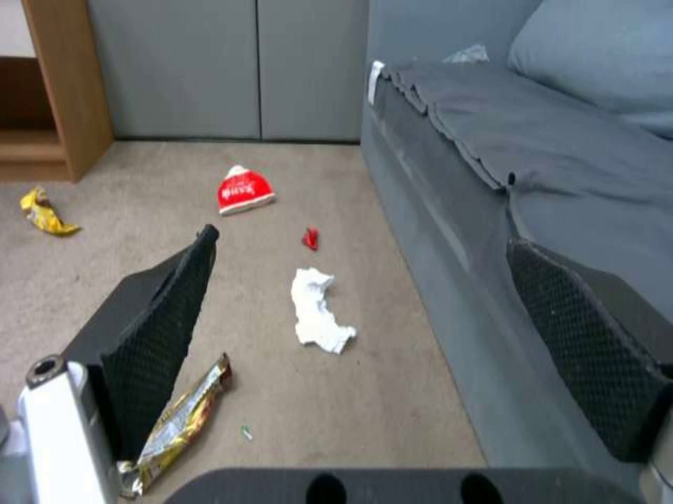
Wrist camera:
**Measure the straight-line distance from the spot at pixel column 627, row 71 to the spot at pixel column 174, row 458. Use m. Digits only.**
0.924

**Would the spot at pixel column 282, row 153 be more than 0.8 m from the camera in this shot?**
Yes

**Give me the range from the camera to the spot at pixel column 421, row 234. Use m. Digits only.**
0.712

